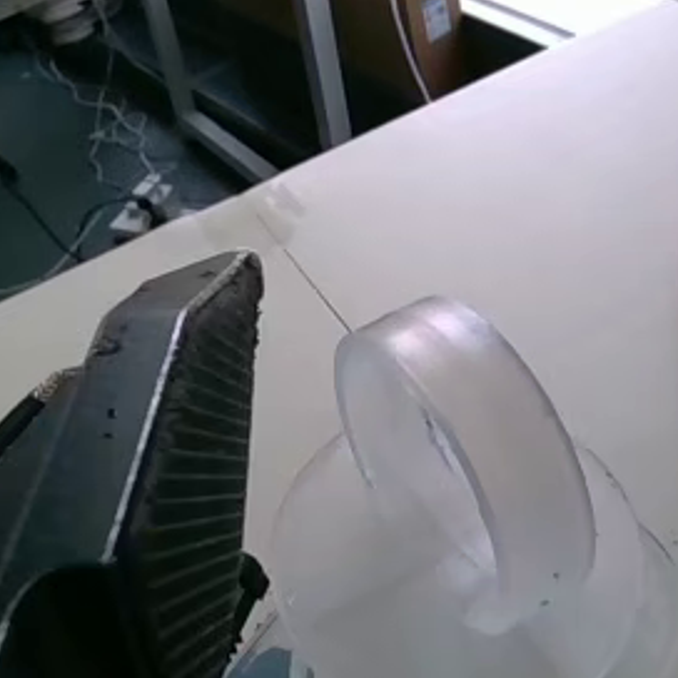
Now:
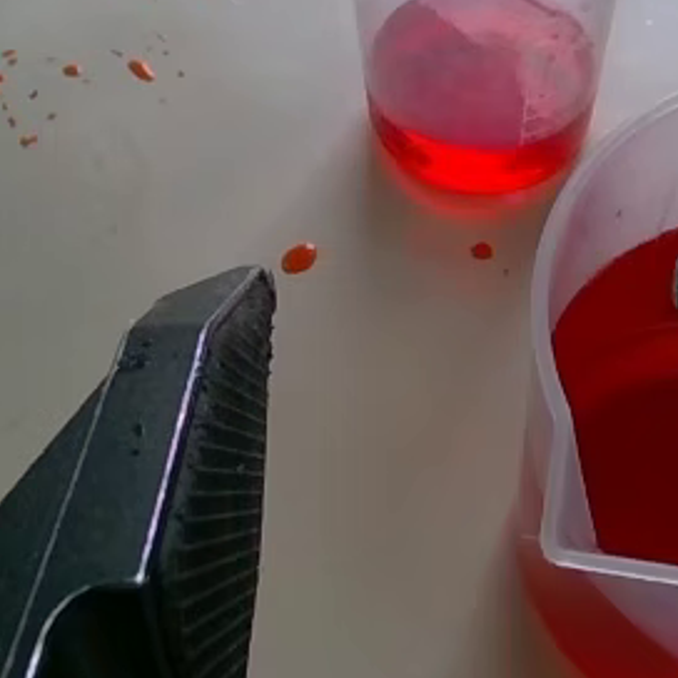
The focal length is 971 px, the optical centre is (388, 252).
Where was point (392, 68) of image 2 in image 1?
out of view
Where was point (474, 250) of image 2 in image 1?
out of view
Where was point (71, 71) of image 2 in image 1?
out of view
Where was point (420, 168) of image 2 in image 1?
out of view
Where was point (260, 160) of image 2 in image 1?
out of view
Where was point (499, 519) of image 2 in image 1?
out of view
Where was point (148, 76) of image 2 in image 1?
out of view
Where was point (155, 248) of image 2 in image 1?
out of view
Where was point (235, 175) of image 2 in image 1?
out of view
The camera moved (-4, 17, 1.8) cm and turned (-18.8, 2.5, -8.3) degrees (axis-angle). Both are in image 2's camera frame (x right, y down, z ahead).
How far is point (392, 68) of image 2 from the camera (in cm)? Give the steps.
Same point in image 1: out of view, so can't triangulate
Depth ≈ 25.3 cm
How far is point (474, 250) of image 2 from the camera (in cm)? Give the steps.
Same point in image 1: out of view, so can't triangulate
Depth ≈ 27.6 cm
